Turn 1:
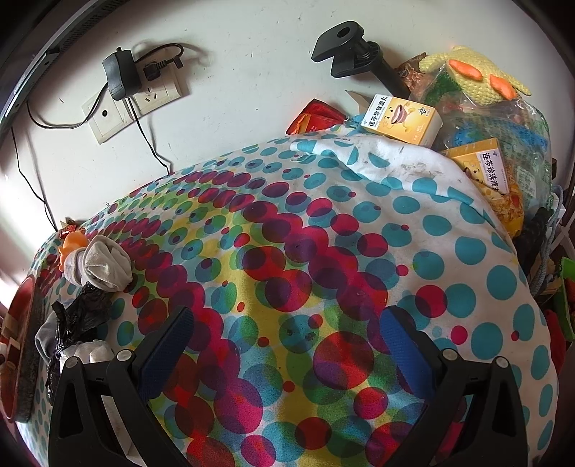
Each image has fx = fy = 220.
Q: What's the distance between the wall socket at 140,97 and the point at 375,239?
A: It comes to 0.359 m.
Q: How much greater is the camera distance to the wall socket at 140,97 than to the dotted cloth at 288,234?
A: That's about 0.037 m.
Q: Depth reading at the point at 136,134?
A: 0.266 m from the camera.
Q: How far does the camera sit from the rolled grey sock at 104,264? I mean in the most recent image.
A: 0.151 m or so.
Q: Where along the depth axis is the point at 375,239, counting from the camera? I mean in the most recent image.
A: 0.160 m from the camera.
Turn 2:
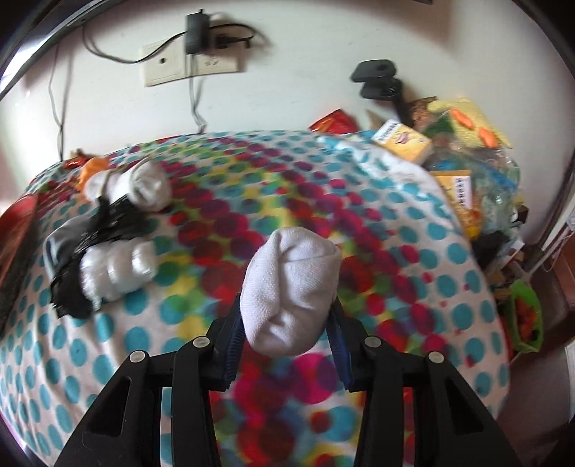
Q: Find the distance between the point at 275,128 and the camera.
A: That's 0.381 m.
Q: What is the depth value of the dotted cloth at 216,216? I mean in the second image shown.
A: Depth: 0.216 m.
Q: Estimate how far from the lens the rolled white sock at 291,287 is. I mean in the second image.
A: The rolled white sock at 291,287 sits about 0.089 m away.
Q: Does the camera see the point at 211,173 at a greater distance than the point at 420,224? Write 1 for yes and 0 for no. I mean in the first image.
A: 1
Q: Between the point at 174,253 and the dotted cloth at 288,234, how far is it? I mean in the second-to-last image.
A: Close to 0.114 m.
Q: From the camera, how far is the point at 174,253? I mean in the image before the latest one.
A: Maybe 0.198 m.
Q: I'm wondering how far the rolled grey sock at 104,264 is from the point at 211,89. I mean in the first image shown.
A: Around 0.268 m.
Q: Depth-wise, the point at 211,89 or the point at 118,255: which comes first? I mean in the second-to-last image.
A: It's the point at 118,255.
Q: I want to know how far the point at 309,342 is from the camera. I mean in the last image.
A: Close to 0.089 m.
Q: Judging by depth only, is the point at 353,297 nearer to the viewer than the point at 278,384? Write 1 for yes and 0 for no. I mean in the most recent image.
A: 0
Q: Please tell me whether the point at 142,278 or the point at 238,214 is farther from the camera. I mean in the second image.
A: My answer is the point at 238,214.
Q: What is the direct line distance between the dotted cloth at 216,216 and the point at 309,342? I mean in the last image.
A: Estimated: 0.167 m.
